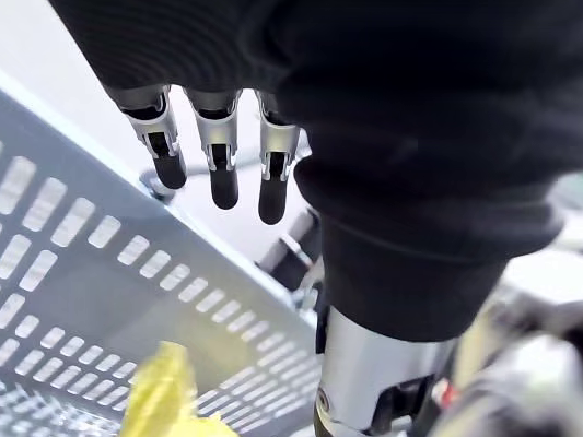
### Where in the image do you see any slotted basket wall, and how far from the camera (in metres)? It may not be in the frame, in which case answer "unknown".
(x=27, y=246), 0.167 metres

